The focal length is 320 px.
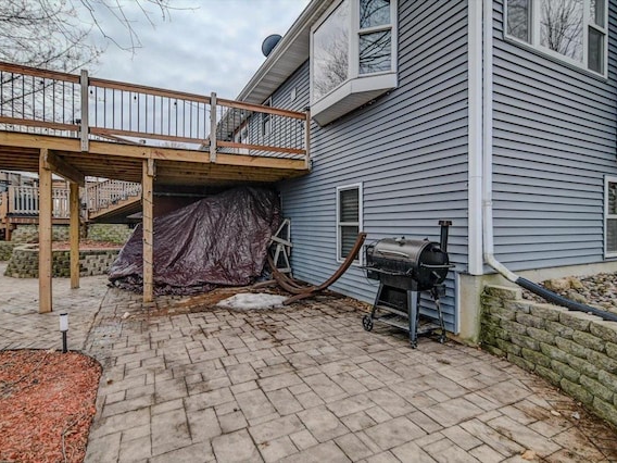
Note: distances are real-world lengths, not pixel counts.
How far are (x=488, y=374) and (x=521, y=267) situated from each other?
5.52ft

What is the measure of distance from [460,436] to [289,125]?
6973mm

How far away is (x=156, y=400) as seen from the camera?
99.1 inches

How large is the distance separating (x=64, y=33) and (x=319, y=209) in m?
4.75

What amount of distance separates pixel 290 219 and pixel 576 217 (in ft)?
18.0

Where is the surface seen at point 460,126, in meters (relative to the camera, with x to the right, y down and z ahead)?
(1.76, -1.22, 3.76)

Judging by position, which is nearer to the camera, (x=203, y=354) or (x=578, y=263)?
(x=203, y=354)

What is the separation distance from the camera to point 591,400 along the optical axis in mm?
2419

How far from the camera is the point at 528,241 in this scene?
13.3 feet

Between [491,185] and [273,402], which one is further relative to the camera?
[491,185]

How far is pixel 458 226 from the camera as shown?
380 cm

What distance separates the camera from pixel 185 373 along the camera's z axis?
2987mm

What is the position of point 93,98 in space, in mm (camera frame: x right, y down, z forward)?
(-3357, -2084, 5047)

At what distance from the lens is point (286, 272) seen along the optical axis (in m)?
7.75

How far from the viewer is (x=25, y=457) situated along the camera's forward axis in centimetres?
187

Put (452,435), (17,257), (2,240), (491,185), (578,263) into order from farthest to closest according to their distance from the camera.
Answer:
(2,240)
(17,257)
(578,263)
(491,185)
(452,435)

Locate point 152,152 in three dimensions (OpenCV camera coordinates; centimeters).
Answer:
(-268, -136, 555)

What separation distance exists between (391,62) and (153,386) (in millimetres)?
4961

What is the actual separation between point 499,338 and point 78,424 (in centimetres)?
372

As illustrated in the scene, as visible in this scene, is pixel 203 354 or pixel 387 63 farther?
pixel 387 63

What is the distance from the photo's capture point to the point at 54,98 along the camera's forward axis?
17.9 ft

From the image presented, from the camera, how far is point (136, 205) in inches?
390

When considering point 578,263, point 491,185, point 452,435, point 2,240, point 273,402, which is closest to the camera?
point 452,435
